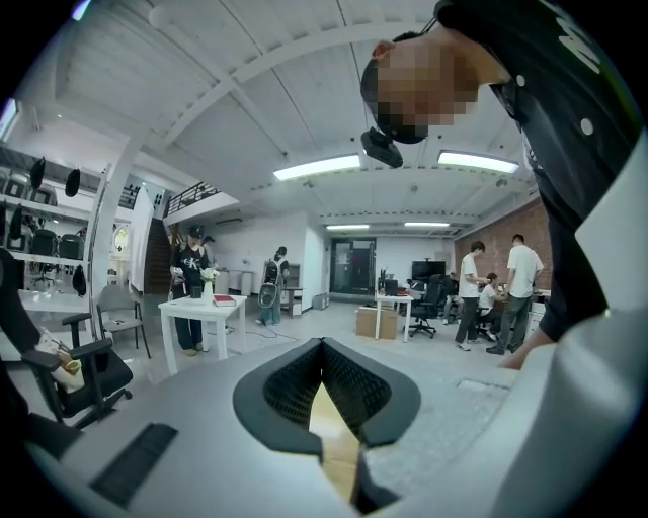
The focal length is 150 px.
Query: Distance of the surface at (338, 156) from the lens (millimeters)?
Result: I'd estimate 1706 millimeters.
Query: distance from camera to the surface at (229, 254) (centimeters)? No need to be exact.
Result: Looks like 477 centimeters.
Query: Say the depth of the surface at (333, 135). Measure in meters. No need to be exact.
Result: Close to 1.74 meters.
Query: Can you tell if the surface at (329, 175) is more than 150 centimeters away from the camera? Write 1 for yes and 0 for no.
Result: 1
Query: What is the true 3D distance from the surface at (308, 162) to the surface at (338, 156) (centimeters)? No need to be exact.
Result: The distance is about 42 centimeters.
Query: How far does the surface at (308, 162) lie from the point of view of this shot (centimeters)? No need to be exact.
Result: It's 184 centimeters away.
